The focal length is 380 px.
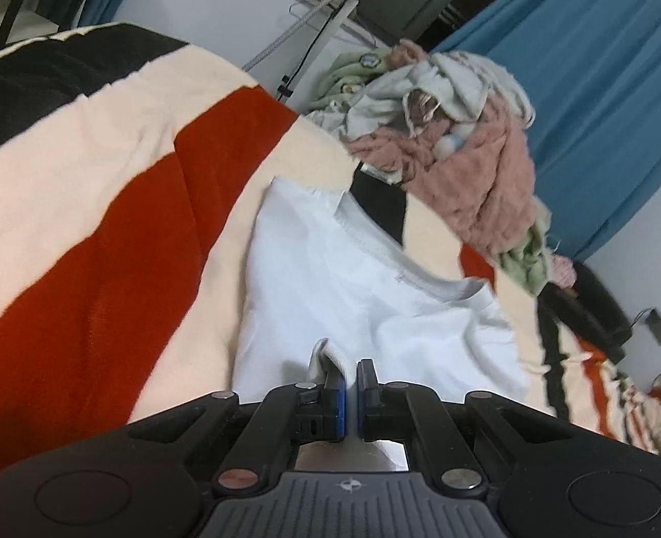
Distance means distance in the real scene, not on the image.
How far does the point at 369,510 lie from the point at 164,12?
1786mm

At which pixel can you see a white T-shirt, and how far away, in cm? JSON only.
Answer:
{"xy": [348, 287], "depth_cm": 29.6}

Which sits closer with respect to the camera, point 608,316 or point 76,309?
point 76,309

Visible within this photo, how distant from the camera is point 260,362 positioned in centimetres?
19.0

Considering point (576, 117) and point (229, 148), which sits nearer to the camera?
point (229, 148)

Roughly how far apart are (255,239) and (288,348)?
102mm

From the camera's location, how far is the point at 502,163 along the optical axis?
1.034m

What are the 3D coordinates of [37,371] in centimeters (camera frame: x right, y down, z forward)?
(-12.4, 4.2, 12.0)

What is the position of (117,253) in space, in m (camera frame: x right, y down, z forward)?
(-0.121, -0.009, 0.193)

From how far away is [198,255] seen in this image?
23.5 centimetres

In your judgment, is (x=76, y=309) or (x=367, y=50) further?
(x=367, y=50)

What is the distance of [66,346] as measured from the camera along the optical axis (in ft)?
0.453

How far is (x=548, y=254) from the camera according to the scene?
1301 mm

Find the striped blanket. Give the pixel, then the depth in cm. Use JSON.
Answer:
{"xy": [92, 227], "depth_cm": 19.0}

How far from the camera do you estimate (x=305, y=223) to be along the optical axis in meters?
0.312

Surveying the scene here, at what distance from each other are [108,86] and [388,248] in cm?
31.1

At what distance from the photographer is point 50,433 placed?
10.9 centimetres

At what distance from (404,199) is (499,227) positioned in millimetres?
717

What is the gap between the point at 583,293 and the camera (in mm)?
1582
